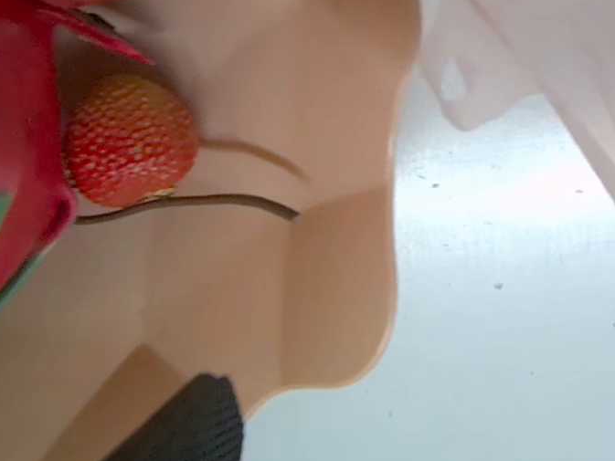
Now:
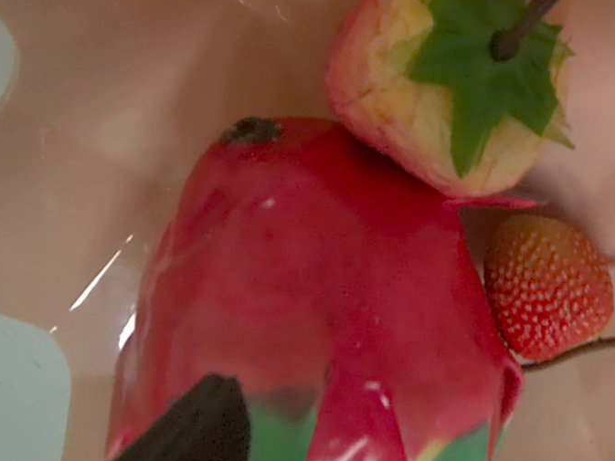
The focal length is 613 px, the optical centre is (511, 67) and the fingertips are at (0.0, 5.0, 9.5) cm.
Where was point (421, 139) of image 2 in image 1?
out of view
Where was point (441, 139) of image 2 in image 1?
out of view
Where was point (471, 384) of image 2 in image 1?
[2, 151]
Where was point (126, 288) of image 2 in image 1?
out of view
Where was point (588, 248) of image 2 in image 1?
[185, 118]
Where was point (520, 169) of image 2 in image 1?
out of view
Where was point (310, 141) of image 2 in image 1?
out of view
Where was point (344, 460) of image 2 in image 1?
out of view
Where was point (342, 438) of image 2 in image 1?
out of view
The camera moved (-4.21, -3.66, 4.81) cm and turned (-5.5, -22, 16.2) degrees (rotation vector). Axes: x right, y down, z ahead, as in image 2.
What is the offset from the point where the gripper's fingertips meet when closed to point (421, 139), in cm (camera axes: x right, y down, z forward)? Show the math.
In image 1: out of view, so can't triangulate
Depth ~ 12.1 cm
Right of the camera = (x - centre x) * depth / focal length = (421 - 511) * 12.1 / 613 = -1.8 cm
Down from the camera = (y - centre y) * depth / focal length = (139 - 67) * 12.1 / 613 = 1.4 cm
Offset = (right, down, depth) - fingertips = (-1.8, 1.4, 12.1) - (0.0, 5.0, 9.5) = (-1.8, -3.6, 2.6) cm
Between the fingers? no
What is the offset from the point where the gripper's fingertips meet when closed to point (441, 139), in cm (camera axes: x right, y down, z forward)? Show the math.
In image 1: out of view, so can't triangulate
Depth ~ 12.0 cm
Right of the camera = (x - centre x) * depth / focal length = (441 - 511) * 12.0 / 613 = -1.4 cm
Down from the camera = (y - centre y) * depth / focal length = (139 - 67) * 12.0 / 613 = 1.4 cm
Offset = (right, down, depth) - fingertips = (-1.4, 1.4, 12.0) - (0.0, 5.0, 9.5) = (-1.4, -3.6, 2.5) cm
Between the fingers? no
